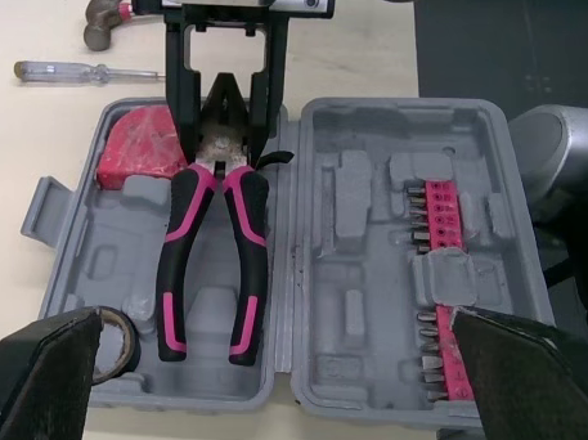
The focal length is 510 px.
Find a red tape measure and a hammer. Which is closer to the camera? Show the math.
Red tape measure: pixel (144, 144), depth ~ 30.8 cm
Hammer: pixel (107, 13), depth ~ 39.8 cm
Depths: 30.8 < 39.8
Closer to the camera: red tape measure
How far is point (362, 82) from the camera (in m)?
0.350
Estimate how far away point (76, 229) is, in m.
0.279
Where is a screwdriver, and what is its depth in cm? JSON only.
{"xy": [85, 72], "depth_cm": 37.5}
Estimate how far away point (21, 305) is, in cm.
27.9
